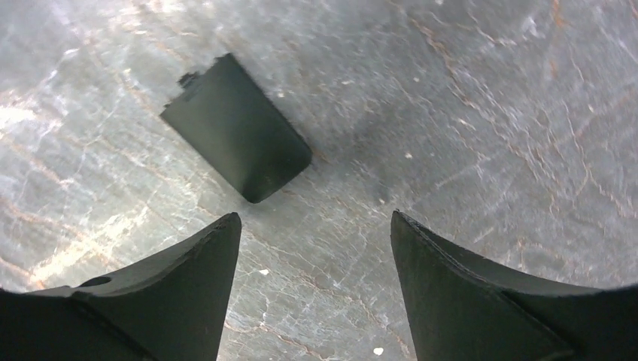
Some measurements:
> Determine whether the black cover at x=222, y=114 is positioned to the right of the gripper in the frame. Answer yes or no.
No
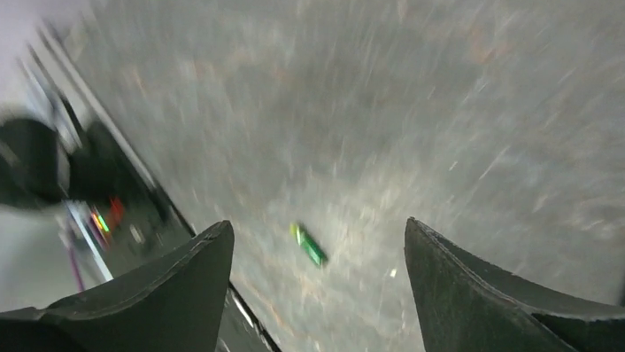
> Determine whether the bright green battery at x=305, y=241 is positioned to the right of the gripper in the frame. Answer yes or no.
No
